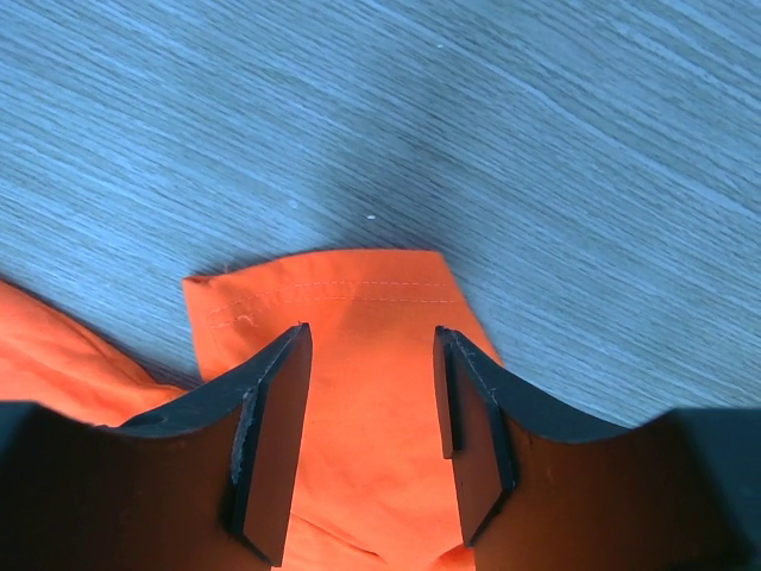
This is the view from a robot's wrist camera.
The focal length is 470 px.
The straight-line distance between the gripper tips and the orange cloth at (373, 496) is 8.2 cm.
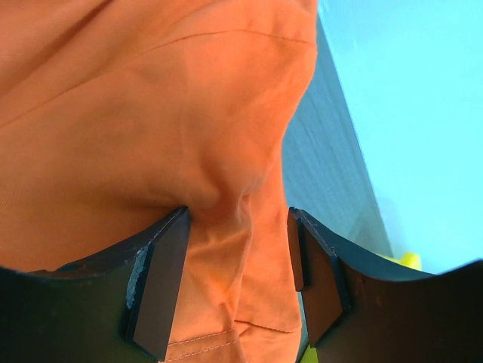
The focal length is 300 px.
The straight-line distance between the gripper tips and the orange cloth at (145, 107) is 6.7 cm.
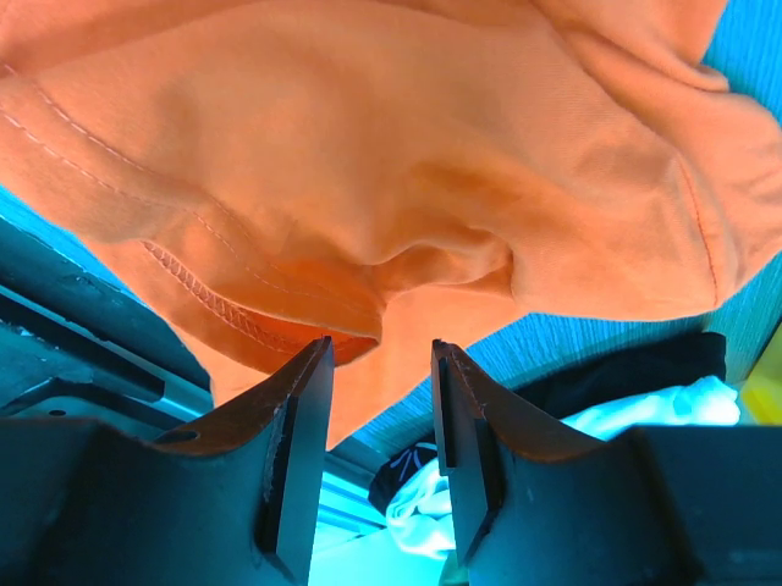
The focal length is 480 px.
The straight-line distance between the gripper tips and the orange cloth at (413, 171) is 5.5 cm.
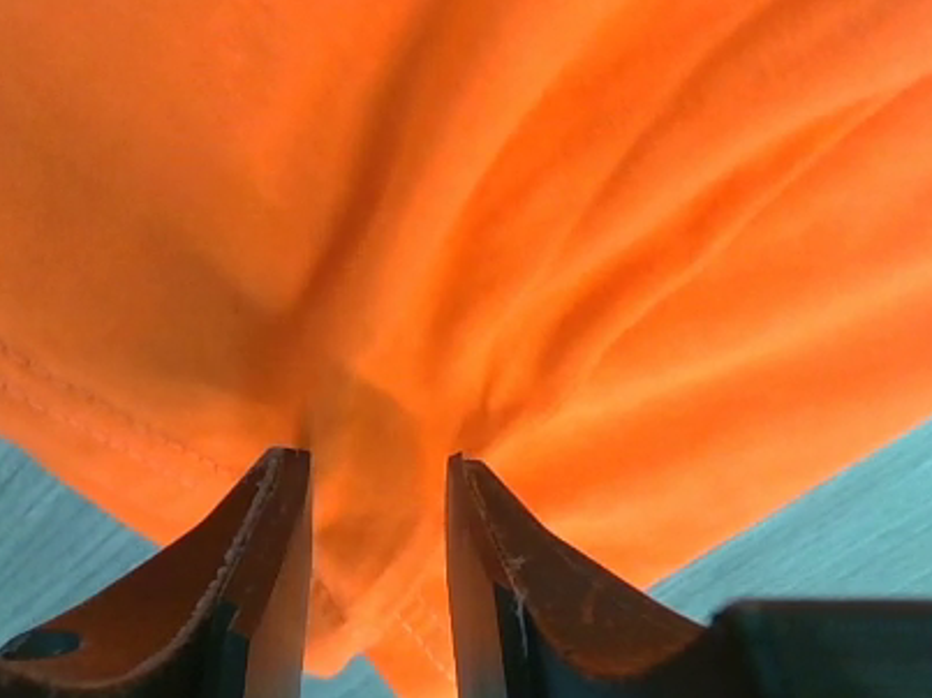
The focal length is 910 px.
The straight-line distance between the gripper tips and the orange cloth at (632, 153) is 6.4 cm.
